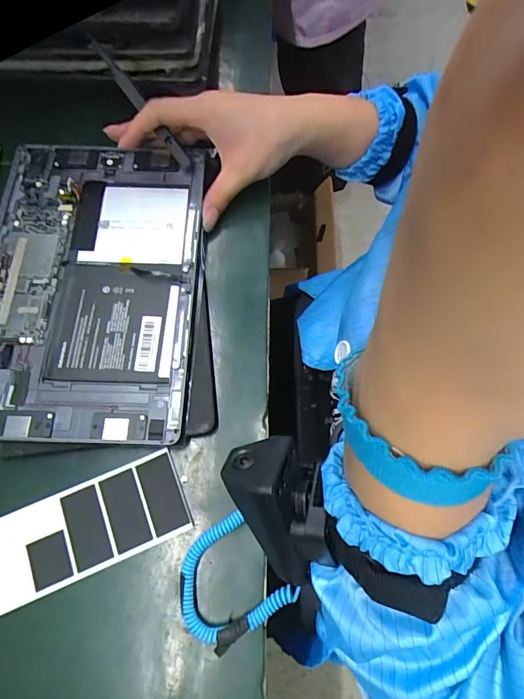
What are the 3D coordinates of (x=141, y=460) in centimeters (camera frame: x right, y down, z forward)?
(-8.5, 7.8, 28.7)

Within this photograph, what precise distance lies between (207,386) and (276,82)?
2.451 feet

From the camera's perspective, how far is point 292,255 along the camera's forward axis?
110.3 cm

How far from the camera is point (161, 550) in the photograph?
0.268 meters

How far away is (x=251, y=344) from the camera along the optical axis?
12.56 inches

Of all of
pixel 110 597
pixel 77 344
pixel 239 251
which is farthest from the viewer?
pixel 239 251

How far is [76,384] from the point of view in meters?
0.290

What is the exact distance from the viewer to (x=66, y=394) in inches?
11.35

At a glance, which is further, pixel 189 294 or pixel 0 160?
pixel 0 160

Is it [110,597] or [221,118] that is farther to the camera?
[221,118]

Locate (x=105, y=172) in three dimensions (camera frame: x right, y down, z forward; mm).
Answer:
(-134, -151, 349)

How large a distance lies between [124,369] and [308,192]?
2.624 ft

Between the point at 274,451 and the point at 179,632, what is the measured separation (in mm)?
160

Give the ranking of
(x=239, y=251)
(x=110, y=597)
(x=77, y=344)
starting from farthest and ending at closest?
(x=239, y=251) → (x=77, y=344) → (x=110, y=597)

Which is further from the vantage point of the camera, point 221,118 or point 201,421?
point 221,118

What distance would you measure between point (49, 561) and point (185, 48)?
0.401 metres

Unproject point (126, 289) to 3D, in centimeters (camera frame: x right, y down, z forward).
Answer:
(-10.5, -4.6, 31.4)

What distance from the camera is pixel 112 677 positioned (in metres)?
0.248

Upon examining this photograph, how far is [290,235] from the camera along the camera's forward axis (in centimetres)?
106.6

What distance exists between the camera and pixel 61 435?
277 millimetres

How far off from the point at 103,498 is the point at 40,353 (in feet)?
0.372

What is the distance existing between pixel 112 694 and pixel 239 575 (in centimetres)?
9.8

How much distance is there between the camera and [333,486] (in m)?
0.167
